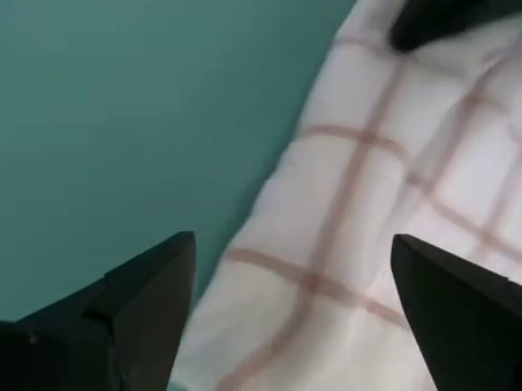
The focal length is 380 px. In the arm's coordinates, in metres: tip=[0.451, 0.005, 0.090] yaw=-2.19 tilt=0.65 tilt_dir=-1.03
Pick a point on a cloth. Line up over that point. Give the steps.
Cloth: at (449, 150)
Where the gripper would land: (225, 260)
Gap right in the picture ~ 0.139 m
Gap up in the picture ~ 0.070 m
Picture right, in the arm's axes = (cos(yaw), sin(yaw)) = (cos(-2.19), sin(-2.19)) = (-0.580, -0.814)
Picture up, in the arm's axes = (-sin(yaw), cos(yaw)) = (0.814, -0.580)
Move = gap right * picture right + gap up * picture up = 0.139 * (-0.580, -0.814) + 0.070 * (0.814, -0.580) = (-0.024, -0.154) m
New position = tip + move = (0.451, 0.005) + (-0.024, -0.154) = (0.427, -0.149) m
Distance to move = sqrt((-0.024)**2 + (-0.154)**2) = 0.156 m
Lined up already (within 0.02 m)? 0.156 >= 0.02, so no
